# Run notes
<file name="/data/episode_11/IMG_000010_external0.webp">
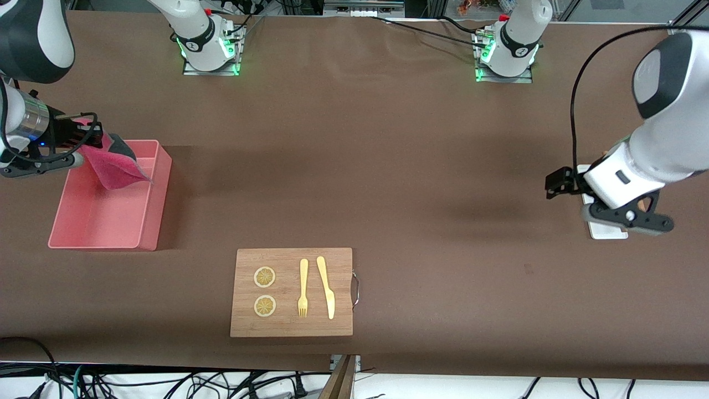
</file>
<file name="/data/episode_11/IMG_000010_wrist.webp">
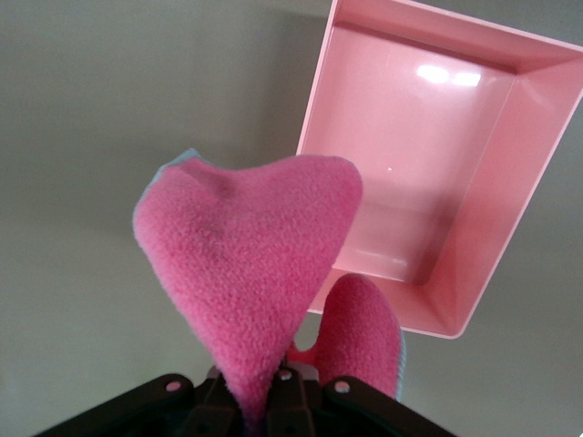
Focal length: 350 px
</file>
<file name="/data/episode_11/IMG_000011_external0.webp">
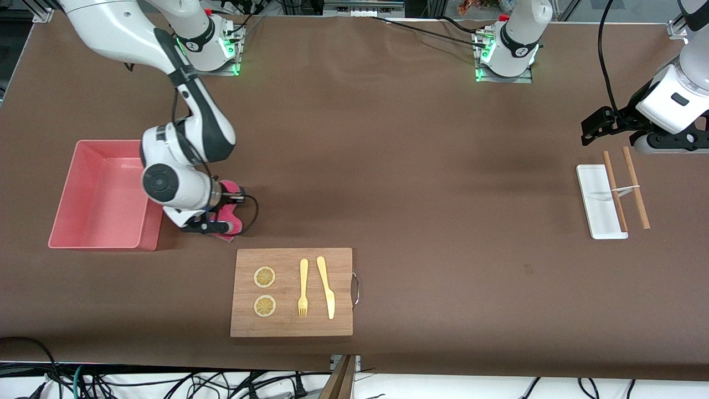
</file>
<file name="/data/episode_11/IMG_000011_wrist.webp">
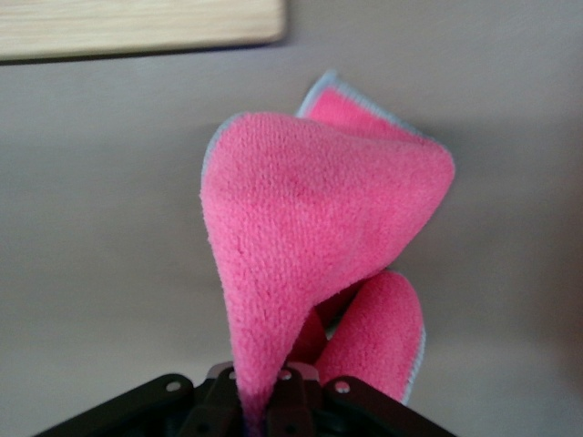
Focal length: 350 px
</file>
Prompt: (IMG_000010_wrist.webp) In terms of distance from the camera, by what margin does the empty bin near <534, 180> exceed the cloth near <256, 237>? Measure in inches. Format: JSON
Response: {"value_in": 8.1}

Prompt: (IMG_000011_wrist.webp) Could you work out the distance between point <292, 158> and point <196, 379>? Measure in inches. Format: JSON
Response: {"value_in": 7.5}

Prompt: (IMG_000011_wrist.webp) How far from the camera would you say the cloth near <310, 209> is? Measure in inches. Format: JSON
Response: {"value_in": 5.3}

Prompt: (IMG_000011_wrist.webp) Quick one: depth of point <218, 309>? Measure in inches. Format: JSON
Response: {"value_in": 9.1}

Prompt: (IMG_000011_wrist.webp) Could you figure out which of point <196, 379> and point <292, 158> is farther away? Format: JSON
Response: {"value": "point <196, 379>"}

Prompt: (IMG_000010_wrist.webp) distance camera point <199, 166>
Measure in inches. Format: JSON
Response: {"value_in": 7.0}

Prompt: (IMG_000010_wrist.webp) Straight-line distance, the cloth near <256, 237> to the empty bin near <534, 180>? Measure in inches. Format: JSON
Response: {"value_in": 13.0}

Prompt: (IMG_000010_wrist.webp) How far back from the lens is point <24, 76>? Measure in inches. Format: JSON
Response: {"value_in": 16.0}

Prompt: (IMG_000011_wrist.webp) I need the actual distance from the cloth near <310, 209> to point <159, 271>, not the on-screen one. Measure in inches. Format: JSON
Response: {"value_in": 5.2}

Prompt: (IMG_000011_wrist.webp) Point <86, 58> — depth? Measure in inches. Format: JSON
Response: {"value_in": 7.1}

